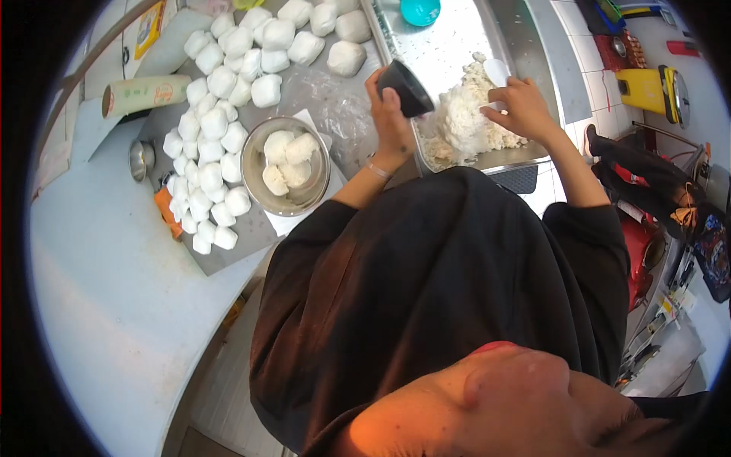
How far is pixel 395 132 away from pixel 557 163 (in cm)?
24.4

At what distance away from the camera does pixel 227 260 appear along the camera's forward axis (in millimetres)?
680

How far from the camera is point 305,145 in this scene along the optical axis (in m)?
0.452

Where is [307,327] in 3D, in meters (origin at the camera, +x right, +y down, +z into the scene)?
(-0.074, 0.088, 0.183)

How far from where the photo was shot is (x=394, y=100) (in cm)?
24.9

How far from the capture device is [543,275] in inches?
6.73

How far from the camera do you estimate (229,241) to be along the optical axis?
2.052 feet

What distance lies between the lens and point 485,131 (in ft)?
1.537

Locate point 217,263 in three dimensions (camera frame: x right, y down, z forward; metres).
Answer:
(-0.653, 0.139, 0.693)

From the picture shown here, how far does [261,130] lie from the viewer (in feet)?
1.500

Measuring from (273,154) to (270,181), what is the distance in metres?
0.065

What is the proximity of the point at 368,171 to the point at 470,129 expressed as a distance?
0.180 meters

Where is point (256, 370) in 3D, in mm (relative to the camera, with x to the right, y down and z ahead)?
(-126, 135, 161)

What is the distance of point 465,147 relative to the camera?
1.207ft

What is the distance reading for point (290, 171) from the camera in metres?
0.519

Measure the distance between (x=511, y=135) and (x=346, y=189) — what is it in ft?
1.261

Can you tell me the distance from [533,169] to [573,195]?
682mm
